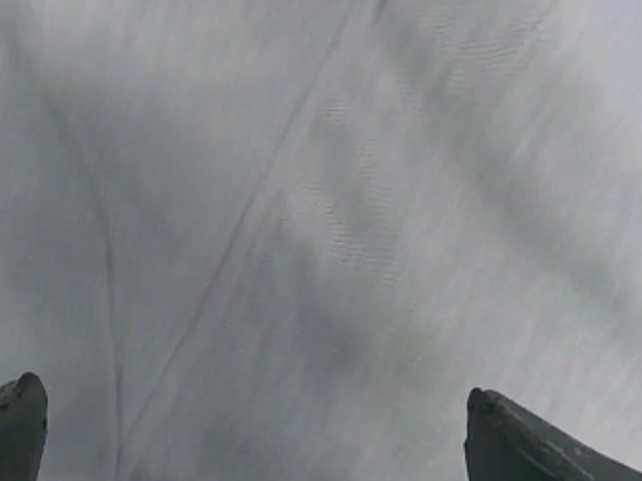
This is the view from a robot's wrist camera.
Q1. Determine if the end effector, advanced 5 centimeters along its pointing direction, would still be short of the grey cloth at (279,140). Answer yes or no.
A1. yes

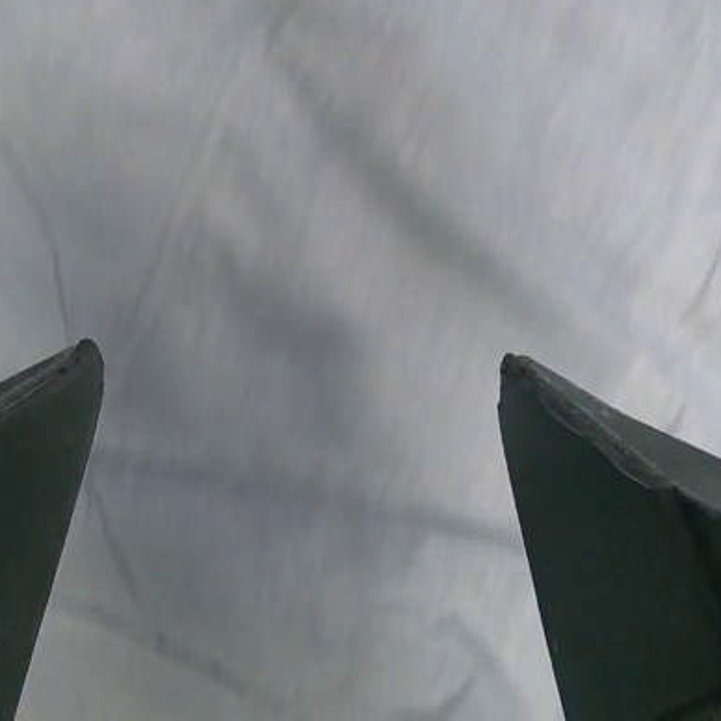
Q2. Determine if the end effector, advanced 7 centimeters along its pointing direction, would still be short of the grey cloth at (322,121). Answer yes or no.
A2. yes

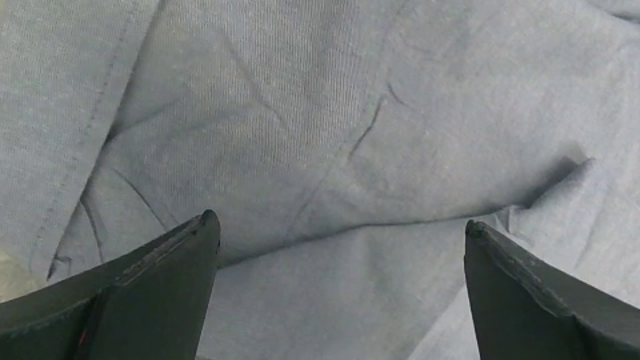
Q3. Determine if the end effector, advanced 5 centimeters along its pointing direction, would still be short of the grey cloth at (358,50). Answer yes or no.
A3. yes

